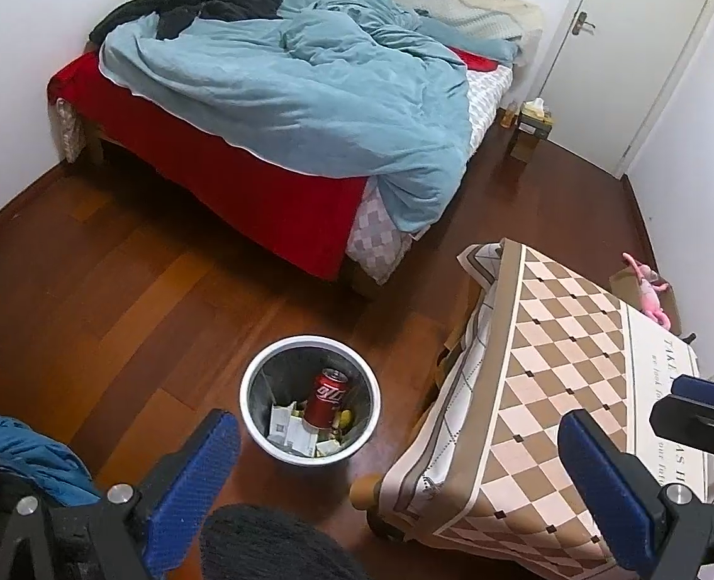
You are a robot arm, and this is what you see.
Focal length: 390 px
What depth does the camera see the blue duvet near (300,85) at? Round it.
79 cm
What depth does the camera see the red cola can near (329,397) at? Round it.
71 cm
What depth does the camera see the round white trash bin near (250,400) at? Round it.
66 cm
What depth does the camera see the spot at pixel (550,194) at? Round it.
188 cm
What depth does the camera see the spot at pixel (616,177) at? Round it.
236 cm
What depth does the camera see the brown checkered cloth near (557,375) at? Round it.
56 cm
